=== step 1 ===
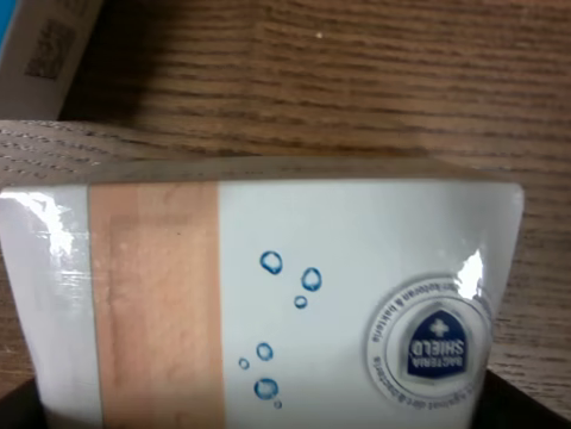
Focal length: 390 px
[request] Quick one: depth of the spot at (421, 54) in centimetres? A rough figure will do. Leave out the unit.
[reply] 9
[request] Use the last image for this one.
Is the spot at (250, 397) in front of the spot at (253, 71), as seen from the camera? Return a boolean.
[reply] True
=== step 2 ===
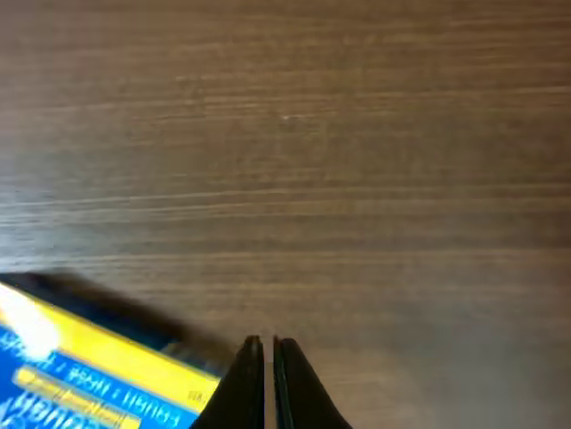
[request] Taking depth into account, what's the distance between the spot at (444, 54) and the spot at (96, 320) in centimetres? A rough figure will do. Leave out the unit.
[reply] 19
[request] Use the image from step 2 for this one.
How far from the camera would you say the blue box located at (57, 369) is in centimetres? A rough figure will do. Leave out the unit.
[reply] 13
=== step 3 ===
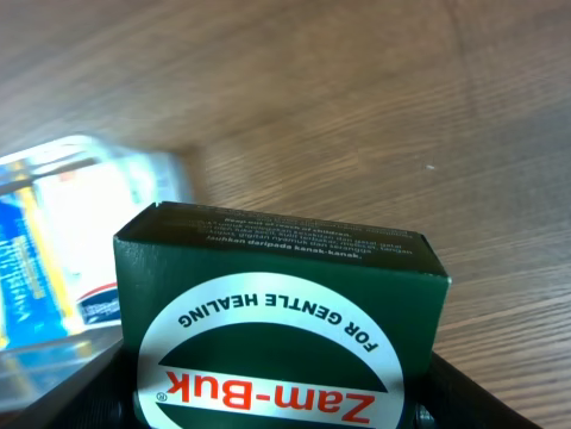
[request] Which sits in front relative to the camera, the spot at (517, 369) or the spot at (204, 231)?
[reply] spot at (204, 231)
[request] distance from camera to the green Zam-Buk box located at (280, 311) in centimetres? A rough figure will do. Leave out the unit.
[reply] 7
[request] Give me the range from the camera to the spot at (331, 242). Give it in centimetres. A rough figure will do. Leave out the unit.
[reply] 8
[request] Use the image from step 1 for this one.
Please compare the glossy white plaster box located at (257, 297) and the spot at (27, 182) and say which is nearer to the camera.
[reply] glossy white plaster box located at (257, 297)
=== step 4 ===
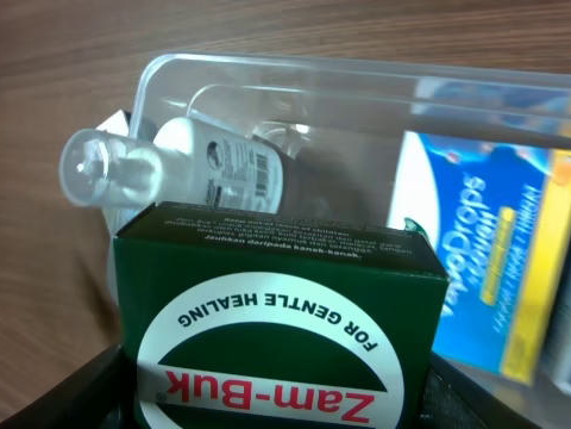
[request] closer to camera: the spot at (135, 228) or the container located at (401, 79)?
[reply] spot at (135, 228)
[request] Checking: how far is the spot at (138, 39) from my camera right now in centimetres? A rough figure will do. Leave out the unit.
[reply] 32
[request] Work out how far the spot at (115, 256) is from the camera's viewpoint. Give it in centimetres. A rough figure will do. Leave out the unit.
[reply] 7
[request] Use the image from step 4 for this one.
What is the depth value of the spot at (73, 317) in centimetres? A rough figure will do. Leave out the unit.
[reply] 35
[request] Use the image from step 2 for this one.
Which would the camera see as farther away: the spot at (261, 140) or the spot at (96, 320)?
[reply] spot at (261, 140)
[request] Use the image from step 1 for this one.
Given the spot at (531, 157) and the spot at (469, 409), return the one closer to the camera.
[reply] spot at (469, 409)
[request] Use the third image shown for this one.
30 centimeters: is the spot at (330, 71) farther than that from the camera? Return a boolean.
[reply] False
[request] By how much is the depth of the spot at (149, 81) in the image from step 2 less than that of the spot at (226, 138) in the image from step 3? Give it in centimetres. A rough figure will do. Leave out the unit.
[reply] 9
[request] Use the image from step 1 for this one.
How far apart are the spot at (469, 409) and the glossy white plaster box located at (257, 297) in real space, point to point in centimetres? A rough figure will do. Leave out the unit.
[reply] 4
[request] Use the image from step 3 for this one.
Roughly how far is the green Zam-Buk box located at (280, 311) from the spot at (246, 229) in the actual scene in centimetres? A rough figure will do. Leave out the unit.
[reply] 2
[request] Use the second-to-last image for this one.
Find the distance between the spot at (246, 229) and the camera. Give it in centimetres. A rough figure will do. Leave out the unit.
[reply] 8
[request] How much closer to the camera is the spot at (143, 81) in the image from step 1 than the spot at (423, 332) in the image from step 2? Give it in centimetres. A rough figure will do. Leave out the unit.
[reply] 8
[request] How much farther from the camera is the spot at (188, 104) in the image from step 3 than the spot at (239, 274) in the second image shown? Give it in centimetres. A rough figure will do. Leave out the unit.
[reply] 10
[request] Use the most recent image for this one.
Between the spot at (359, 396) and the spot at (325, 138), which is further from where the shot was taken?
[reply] spot at (325, 138)
